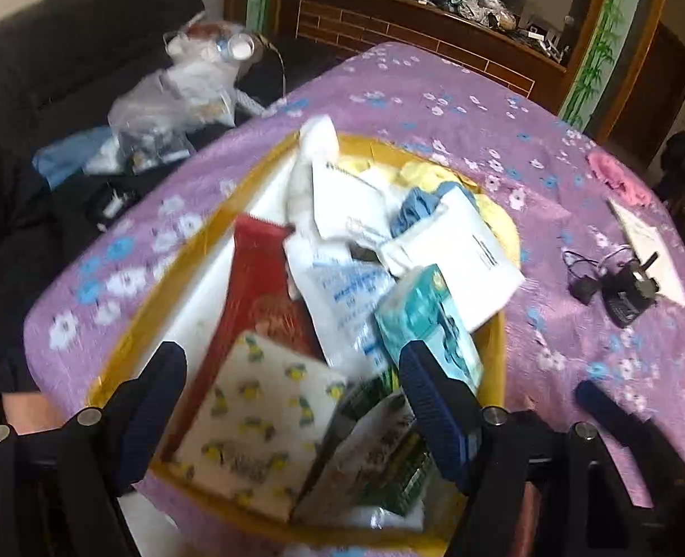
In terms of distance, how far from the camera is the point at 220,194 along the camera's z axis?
0.845ft

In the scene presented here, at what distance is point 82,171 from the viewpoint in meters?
0.634

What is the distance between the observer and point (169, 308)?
0.578 ft

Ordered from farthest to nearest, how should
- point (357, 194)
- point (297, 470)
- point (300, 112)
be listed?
point (300, 112) → point (357, 194) → point (297, 470)

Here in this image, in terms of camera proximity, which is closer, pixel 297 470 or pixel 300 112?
pixel 297 470

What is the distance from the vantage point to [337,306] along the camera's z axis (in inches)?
6.67

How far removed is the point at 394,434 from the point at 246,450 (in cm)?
6.1

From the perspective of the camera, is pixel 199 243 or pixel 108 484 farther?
pixel 199 243

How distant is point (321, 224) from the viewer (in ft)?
0.669

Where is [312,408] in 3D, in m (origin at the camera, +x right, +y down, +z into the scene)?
(-0.011, 0.054, 0.138)

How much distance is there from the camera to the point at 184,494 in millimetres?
108

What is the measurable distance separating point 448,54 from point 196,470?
132.7 centimetres

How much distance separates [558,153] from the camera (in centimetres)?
51.1

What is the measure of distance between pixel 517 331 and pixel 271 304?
0.195m

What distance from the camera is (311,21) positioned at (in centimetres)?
109.3

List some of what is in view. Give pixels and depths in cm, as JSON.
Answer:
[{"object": "yellow-rimmed box", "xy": [492, 336], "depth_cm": 19.5}, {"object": "purple-clothed bench", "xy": [562, 156], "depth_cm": 51.3}]

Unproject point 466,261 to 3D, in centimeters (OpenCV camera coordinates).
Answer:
(7.5, -0.9, 20.0)

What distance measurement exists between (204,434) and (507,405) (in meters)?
0.196
